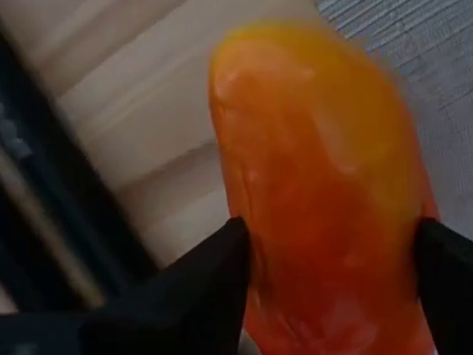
Relative to the camera, the red-orange fruit sits at a depth of 9.4 centimeters.
Aligning the claw with the red-orange fruit in the tool frame takes 0.3 centimeters to the left and 1.8 centimeters up.
